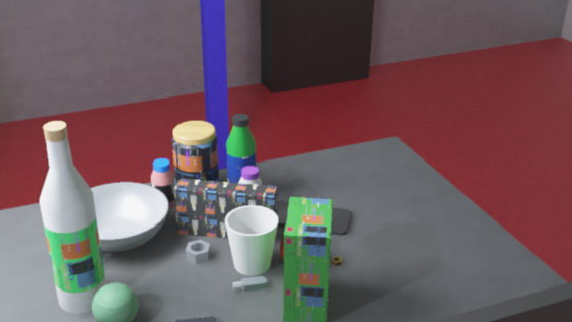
In this image, the depth of the nut at (198, 252) is roughly 117.4 cm.
The distance between the camera and the box at (306, 260) comes out to 100.0 cm.
The straight-line distance between the box at (306, 260) and the nut at (198, 252) is 24.8 cm.
From where the picture was taken, the surface at (274, 282) is about 113.9 cm away.
The distance from the camera to the bowl at (128, 214) is 128.8 cm.
As the crow flies, the bowl at (128, 214) to the surface at (293, 187) is 32.9 cm.
The distance between the camera and the surface at (95, 315) comes out to 101.3 cm.
